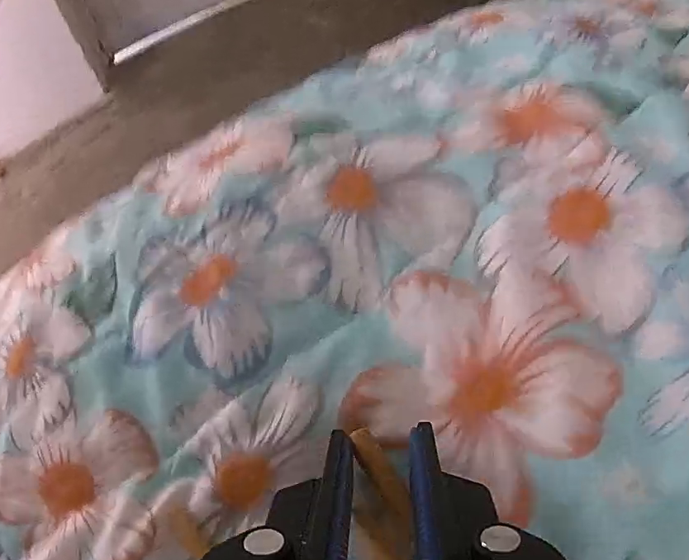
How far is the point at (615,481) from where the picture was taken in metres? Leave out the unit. 0.105
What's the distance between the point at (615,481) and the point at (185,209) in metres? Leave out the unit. 0.168
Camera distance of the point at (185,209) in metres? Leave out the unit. 0.185
